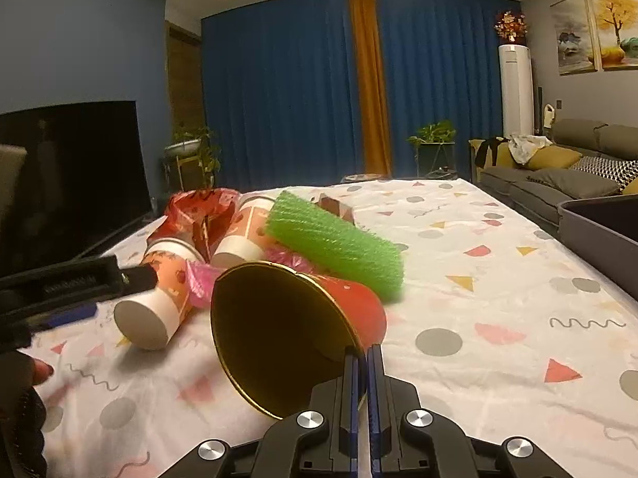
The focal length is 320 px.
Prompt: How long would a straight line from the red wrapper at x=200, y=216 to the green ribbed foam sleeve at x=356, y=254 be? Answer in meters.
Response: 0.171 m

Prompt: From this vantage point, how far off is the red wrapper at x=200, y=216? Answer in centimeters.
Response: 29.4 cm

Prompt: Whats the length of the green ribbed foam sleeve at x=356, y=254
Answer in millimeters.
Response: 119 mm

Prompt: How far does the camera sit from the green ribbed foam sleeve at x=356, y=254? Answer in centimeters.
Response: 25.2 cm

